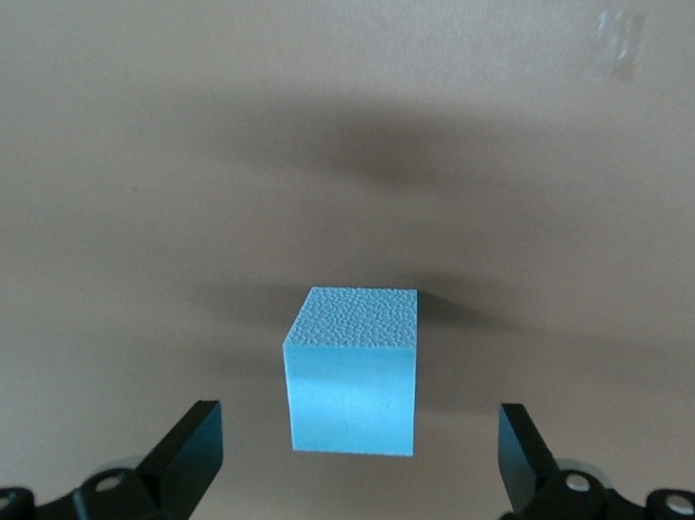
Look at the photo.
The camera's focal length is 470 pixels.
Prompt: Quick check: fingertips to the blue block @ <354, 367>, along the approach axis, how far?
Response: I'd say 1.9 in.

